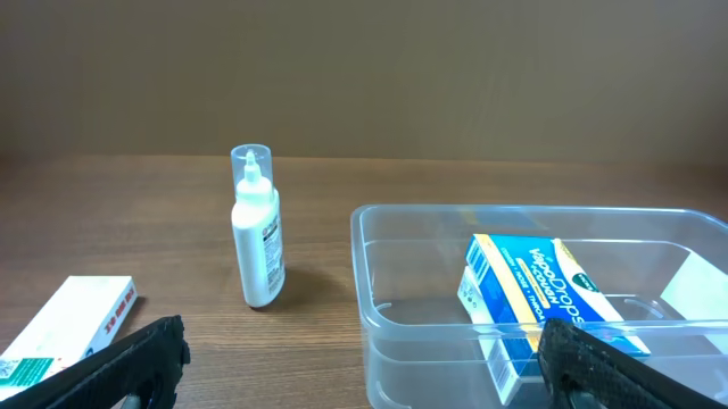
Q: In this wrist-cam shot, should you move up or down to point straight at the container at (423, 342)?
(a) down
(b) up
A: a
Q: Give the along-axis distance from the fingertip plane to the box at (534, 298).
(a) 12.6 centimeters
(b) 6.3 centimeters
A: a
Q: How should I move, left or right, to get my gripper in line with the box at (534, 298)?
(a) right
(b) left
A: a
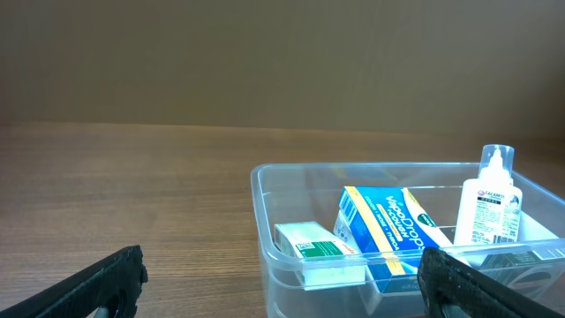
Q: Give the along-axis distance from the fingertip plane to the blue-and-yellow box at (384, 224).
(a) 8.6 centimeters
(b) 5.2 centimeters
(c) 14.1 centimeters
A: c
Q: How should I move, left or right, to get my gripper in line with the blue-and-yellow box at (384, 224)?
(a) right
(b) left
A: a
